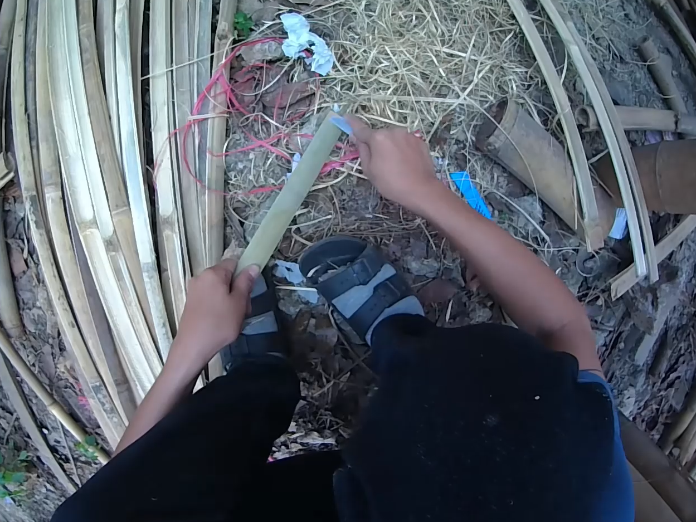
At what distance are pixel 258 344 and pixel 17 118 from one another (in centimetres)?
55.4

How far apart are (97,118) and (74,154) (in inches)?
2.58

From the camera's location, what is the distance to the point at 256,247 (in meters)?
0.400

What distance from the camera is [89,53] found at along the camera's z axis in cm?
34.2

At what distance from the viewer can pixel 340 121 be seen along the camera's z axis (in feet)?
1.481

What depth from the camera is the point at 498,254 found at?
34.6cm

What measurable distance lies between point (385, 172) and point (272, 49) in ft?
0.869

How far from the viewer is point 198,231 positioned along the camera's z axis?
472 millimetres

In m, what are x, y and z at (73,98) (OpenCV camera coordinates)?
(-0.402, -0.249, 0.350)

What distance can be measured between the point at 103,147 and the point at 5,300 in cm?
47.5

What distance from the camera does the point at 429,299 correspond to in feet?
1.763

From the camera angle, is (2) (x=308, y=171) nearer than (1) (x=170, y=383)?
No

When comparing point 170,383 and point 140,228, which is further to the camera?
point 140,228

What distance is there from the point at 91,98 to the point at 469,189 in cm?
59.2

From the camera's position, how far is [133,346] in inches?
18.19

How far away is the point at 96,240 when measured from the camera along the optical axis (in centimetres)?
41.2

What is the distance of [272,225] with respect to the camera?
409mm

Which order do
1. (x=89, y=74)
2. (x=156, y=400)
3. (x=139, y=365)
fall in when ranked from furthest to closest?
(x=139, y=365) → (x=89, y=74) → (x=156, y=400)

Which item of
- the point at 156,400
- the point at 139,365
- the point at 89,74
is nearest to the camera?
the point at 156,400

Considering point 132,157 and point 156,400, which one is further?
point 132,157

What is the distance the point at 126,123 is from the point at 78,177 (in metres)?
0.114

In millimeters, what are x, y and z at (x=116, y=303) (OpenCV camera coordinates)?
(-355, 71, 443)

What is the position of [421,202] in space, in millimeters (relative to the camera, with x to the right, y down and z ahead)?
(83, -64, 375)
